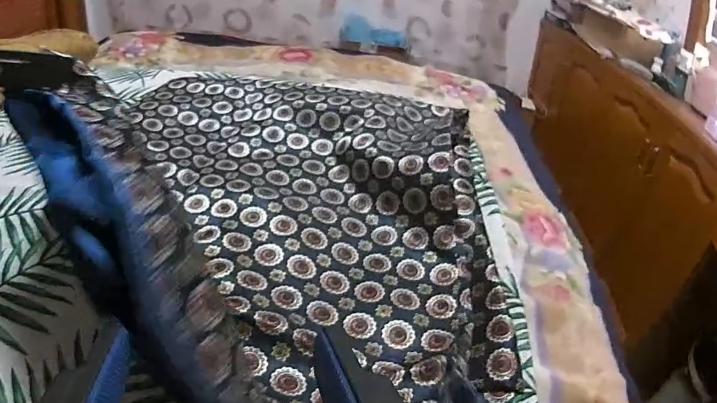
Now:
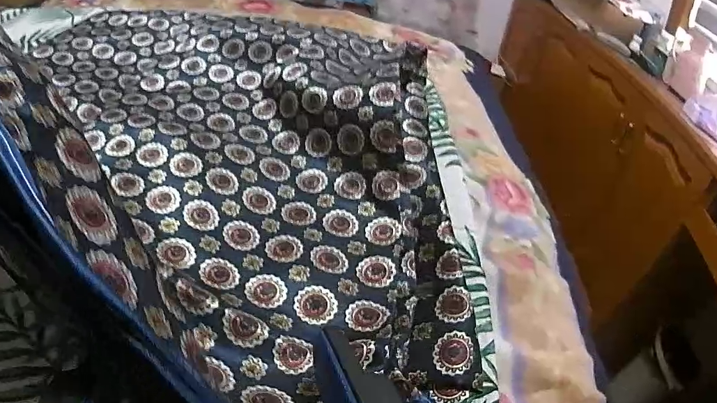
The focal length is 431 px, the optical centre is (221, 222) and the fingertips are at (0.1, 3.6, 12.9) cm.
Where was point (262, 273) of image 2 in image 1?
[355, 312]
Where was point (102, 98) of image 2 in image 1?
[196, 163]
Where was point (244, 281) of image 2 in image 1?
[342, 318]
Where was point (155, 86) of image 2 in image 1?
[242, 152]
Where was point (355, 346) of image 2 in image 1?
[429, 362]
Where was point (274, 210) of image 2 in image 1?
[357, 261]
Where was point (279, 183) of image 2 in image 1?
[358, 238]
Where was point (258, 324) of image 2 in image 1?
[357, 354]
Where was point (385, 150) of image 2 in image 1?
[443, 209]
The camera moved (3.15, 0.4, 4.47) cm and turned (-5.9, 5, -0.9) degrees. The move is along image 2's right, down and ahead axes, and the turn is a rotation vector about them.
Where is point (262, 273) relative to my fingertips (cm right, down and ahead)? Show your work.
Match in image 1: (355, 312)
Lens distortion: too large to triangulate
Depth by eye ~ 16.3 cm
Right of the camera = (x - centre x) * depth / focal length = (262 - 221) * 16.3 / 431 = 1.6 cm
Down from the camera = (y - centre y) * depth / focal length = (273 - 222) * 16.3 / 431 = 1.9 cm
From the fingertips = (right, down, depth) - fingertips = (1.6, 1.9, 16.3) - (0.1, 3.6, 12.9) = (1.5, -1.7, 3.4) cm
Would closing now pinch that exact spot? no
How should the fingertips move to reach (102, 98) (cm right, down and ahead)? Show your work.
Match in image 1: (196, 163)
Lens distortion: too large to triangulate
Depth by eye ~ 25.1 cm
Right of the camera ~ -7.4 cm
Down from the camera ~ -7.7 cm
From the fingertips = (right, down, depth) - fingertips = (-7.4, -7.7, 25.1) - (0.1, 3.6, 12.9) = (-7.5, -11.3, 12.2) cm
Would closing now pinch that exact spot? no
